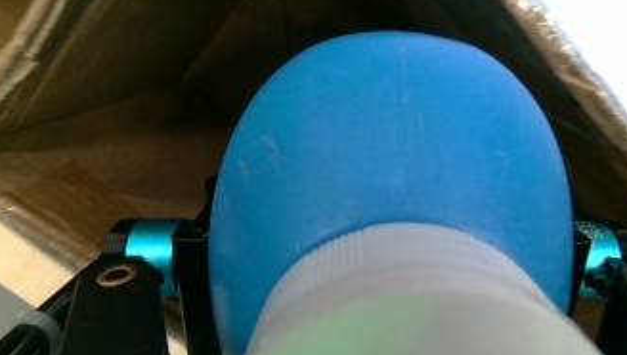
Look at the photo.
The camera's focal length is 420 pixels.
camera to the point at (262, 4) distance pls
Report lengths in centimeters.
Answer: 22.2 centimetres
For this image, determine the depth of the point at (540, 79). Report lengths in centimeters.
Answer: 8.2 centimetres
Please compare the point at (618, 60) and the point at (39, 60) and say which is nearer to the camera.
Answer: the point at (39, 60)
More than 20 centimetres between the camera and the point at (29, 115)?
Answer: no
